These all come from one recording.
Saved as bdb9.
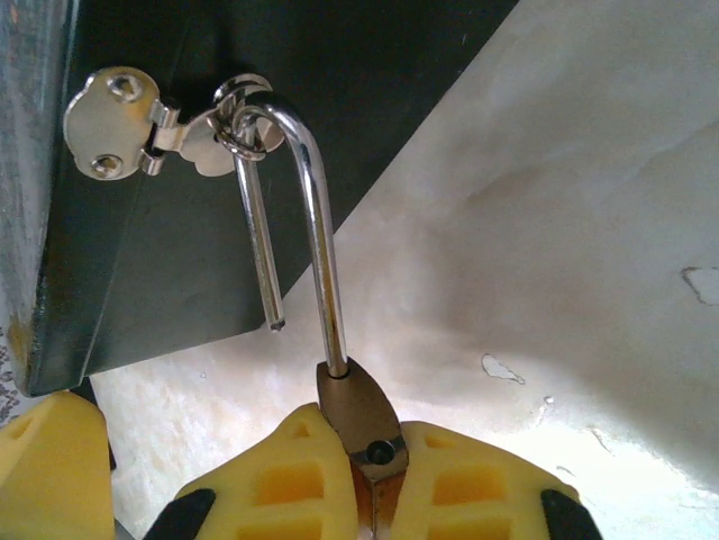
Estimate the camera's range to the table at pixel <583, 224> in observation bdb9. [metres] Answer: 0.096
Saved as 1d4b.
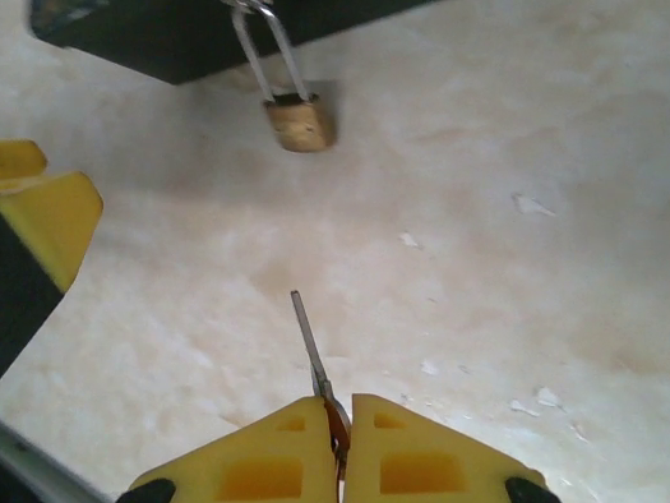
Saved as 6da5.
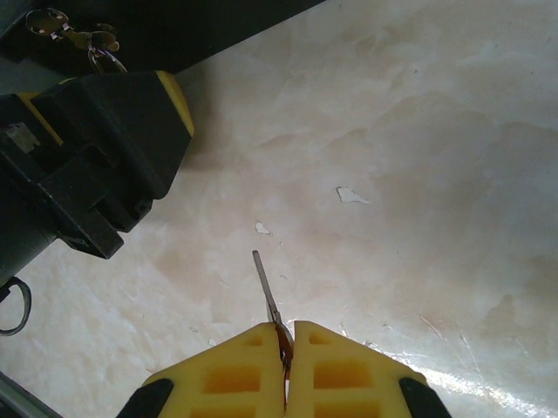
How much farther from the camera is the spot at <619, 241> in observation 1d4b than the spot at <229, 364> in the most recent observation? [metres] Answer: 0.106
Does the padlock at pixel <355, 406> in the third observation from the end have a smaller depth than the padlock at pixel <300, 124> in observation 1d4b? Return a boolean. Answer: True
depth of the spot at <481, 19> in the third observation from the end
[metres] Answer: 0.097
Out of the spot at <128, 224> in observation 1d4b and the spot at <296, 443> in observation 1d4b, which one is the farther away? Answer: spot at <128, 224> in observation 1d4b
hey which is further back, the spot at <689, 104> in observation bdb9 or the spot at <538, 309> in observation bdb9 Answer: spot at <538, 309> in observation bdb9
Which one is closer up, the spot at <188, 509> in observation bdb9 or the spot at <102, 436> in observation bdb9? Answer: spot at <188, 509> in observation bdb9
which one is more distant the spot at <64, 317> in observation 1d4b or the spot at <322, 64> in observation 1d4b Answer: spot at <64, 317> in observation 1d4b
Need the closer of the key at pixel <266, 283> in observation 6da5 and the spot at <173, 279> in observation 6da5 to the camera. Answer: key at pixel <266, 283> in observation 6da5
